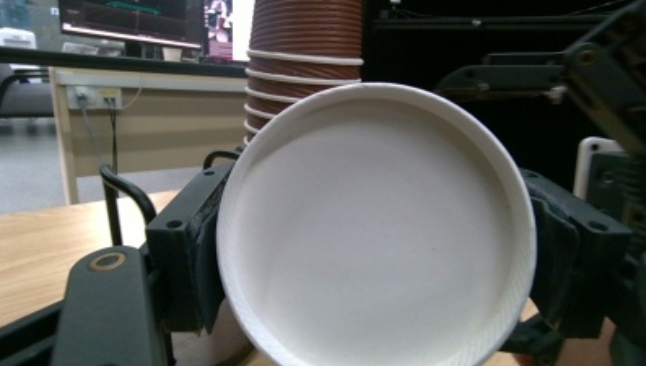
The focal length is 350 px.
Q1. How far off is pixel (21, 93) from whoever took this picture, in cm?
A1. 269.4cm

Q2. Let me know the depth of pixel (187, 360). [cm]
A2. 22.9cm

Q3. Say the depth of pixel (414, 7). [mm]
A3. 1302mm

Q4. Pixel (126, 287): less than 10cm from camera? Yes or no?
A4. yes

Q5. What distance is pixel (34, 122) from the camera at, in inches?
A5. 128.0in

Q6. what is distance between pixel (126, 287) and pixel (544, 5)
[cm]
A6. 125.5cm

